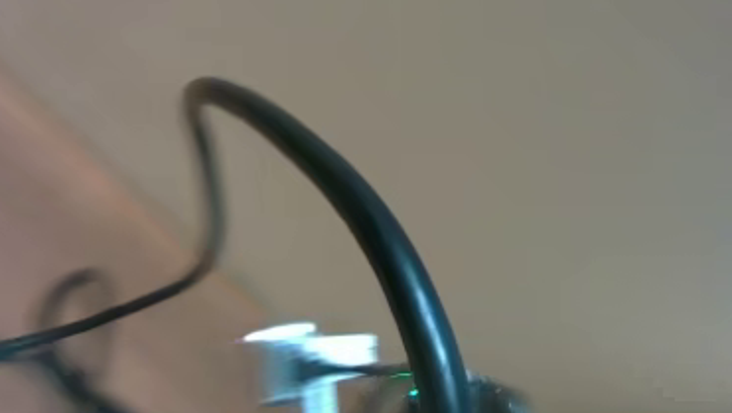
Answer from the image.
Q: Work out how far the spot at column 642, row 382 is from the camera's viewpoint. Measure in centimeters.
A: ~73.6 centimeters.
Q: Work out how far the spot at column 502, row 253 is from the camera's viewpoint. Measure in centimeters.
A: ~64.3 centimeters.
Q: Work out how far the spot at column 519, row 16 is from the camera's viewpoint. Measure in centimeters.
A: ~49.0 centimeters.
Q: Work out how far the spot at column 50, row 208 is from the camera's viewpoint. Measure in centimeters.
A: ~63.5 centimeters.
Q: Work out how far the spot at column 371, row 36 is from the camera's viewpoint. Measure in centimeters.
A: ~52.1 centimeters.
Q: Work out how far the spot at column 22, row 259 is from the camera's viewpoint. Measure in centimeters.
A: ~59.3 centimeters.
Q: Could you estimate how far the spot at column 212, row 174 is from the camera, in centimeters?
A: ~63.8 centimeters.
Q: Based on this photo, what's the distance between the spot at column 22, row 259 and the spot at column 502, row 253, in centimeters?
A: ~43.0 centimeters.
